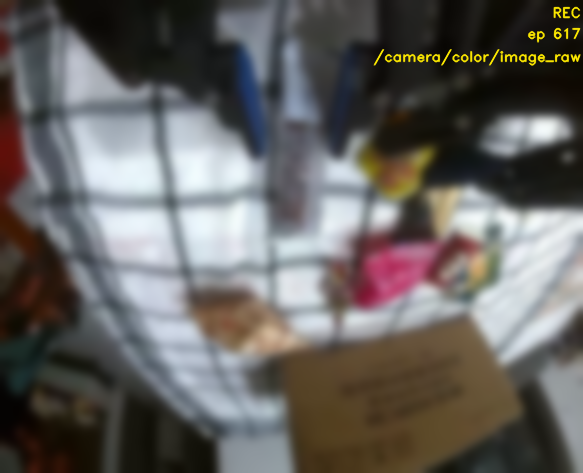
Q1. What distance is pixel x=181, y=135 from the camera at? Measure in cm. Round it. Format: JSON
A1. {"answer_cm": 12}

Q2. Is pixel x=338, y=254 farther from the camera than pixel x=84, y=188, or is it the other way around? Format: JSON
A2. {"answer": "pixel x=338, y=254"}

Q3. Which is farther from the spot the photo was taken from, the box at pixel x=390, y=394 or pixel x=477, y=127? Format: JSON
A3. {"answer": "box at pixel x=390, y=394"}

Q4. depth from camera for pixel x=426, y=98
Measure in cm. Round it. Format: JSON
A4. {"answer_cm": 12}

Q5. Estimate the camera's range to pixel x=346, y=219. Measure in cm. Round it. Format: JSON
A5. {"answer_cm": 16}

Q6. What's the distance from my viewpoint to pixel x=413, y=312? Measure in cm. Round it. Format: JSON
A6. {"answer_cm": 25}

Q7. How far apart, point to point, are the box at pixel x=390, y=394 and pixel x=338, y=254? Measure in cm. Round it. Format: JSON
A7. {"answer_cm": 15}

